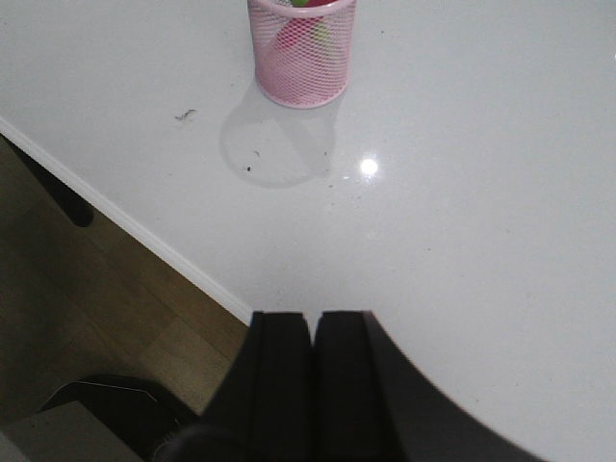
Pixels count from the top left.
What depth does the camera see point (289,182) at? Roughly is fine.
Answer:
361 millimetres.
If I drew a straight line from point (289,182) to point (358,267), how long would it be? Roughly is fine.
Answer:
85 millimetres.
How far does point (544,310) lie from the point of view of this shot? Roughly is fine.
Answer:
318 millimetres.
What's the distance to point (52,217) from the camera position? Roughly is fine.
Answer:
1224 millimetres.
